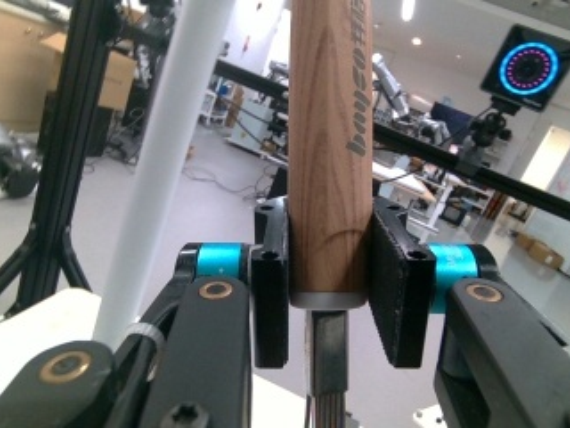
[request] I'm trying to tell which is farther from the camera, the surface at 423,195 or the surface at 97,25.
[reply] The surface at 423,195 is the more distant one.
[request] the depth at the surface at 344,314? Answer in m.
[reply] Estimated at 0.094m.
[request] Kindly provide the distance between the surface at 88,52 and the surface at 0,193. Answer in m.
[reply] approx 1.255m
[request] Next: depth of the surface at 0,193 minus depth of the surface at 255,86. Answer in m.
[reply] It's 0.957m farther away.
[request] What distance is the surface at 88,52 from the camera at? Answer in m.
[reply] The camera is 1.055m from the surface at 88,52.
